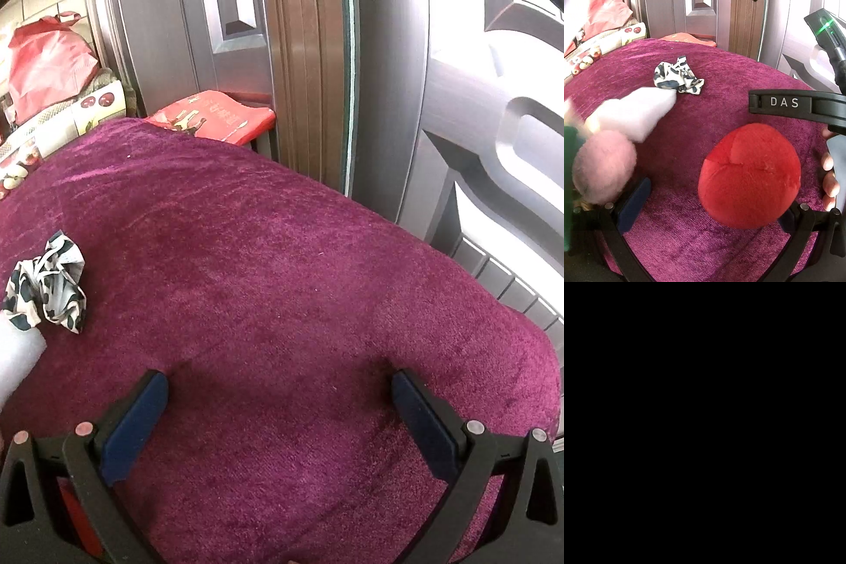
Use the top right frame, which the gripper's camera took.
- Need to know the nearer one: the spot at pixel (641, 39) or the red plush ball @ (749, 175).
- the red plush ball @ (749, 175)
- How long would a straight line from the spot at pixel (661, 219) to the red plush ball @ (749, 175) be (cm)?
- approx. 7.8 centimetres
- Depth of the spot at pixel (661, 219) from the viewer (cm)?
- approx. 9.0 centimetres
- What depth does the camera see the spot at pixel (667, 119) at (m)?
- approx. 0.148 metres
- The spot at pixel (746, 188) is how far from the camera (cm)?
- approx. 6.1 centimetres
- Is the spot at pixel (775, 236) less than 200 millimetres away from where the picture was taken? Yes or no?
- yes
